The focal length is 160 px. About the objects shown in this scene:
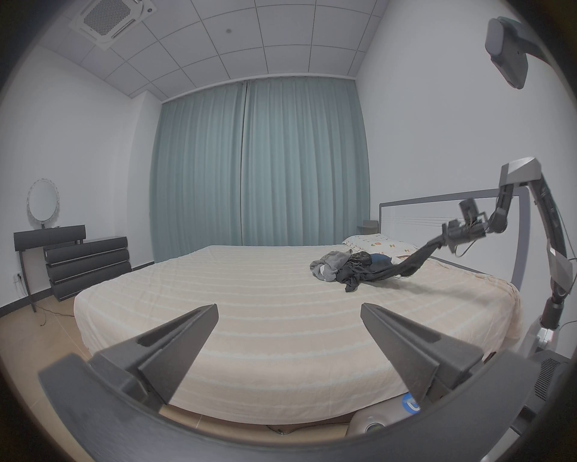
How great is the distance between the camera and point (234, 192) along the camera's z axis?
1.941 meters

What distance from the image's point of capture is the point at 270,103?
71.91 inches

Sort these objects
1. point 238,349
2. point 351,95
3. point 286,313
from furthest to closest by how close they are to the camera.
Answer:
point 351,95 > point 286,313 > point 238,349

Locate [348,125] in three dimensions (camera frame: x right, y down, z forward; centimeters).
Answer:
(84.1, -146.4, 183.3)

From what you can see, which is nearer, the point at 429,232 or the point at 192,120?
the point at 429,232

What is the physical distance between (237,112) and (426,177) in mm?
2382

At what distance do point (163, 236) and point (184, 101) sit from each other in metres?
2.298

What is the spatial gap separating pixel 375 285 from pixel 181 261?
4.219 ft

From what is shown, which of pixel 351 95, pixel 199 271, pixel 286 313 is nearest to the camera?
pixel 286 313

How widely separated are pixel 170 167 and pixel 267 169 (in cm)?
155.4

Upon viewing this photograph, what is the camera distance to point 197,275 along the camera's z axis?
2.517 feet

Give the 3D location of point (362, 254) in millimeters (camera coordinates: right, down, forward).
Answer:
(425, 138, 837)

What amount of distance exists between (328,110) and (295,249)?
6.383 feet

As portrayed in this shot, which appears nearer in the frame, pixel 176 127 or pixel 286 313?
pixel 286 313

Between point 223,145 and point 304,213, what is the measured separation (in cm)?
145.3

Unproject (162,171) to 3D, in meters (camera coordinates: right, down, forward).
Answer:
(-1.969, -0.925, 1.958)

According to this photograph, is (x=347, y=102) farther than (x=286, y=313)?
Yes

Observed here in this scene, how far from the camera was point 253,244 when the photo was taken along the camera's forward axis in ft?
6.507

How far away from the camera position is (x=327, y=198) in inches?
75.80

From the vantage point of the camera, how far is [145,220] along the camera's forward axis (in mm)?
1949

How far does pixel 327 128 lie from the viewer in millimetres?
1844

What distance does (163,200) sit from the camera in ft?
6.535

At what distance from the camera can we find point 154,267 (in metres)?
0.820
